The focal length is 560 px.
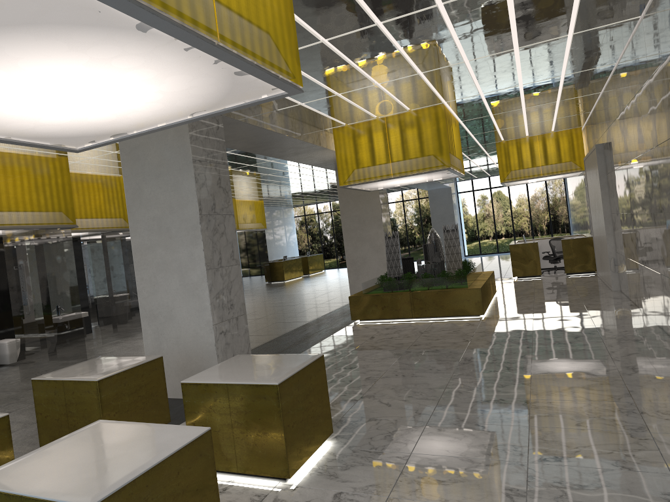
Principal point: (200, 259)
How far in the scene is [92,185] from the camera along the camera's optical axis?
19.3m

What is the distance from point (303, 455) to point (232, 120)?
739 centimetres

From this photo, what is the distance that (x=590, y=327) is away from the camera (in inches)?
488

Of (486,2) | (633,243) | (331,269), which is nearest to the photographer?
(486,2)

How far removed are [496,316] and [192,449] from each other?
13.6 m

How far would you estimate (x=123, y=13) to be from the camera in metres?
3.37

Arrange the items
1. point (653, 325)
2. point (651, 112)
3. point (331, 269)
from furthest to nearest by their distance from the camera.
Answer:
1. point (331, 269)
2. point (653, 325)
3. point (651, 112)

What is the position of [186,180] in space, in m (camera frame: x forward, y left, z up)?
(10.12, 0.23, 1.44)

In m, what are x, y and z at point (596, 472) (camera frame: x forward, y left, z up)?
(5.60, -3.97, -2.14)

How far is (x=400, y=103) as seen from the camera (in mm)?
14566

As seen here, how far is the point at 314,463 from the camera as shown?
6.70 m

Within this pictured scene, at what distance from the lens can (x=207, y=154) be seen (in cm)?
1049

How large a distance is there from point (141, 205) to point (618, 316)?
11648 millimetres

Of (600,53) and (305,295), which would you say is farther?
(305,295)

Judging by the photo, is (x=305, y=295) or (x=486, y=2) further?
(x=305, y=295)

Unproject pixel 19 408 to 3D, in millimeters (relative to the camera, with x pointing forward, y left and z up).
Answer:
(11298, 3654, -3012)

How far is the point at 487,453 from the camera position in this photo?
6380 millimetres

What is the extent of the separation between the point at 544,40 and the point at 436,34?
2830 mm

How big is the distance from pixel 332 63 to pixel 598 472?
7696 mm

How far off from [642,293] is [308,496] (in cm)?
1205

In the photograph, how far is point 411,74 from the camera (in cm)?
1179

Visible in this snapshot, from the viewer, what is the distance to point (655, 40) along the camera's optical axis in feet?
30.1
